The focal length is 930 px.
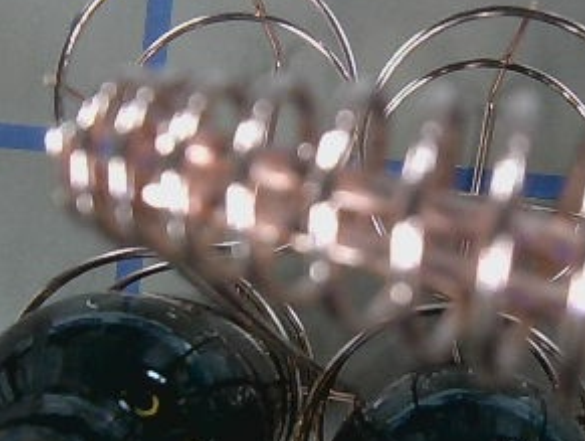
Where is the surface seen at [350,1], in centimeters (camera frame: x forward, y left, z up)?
(38.4, -2.4, 8.9)

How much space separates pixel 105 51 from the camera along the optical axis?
1.293ft

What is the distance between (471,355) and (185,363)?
66mm

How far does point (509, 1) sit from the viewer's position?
37.7 centimetres

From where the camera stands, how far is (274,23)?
38.6 centimetres

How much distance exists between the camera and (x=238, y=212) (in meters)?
0.195

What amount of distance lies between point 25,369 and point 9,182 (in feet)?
0.663

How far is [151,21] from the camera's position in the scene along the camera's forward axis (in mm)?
394

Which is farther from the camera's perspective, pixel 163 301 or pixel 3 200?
pixel 3 200

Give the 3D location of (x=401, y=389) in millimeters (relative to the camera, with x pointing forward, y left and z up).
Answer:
(217, -25, -40)

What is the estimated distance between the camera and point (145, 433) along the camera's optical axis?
0.195 metres

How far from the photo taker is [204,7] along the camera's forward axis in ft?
1.284

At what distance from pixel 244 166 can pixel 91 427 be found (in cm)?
6.0

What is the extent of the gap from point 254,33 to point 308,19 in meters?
0.023

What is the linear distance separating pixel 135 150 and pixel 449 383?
89 mm

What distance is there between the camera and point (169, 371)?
0.205m

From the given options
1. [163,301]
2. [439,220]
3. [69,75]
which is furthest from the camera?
[69,75]

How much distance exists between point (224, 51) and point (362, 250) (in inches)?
8.60

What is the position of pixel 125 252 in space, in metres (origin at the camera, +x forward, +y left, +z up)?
(0.383, 0.065, -0.013)

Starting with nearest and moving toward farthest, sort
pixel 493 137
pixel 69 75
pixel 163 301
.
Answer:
1. pixel 163 301
2. pixel 493 137
3. pixel 69 75

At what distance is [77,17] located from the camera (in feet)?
1.298

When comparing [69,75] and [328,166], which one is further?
[69,75]

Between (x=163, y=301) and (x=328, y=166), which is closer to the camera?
(x=328, y=166)
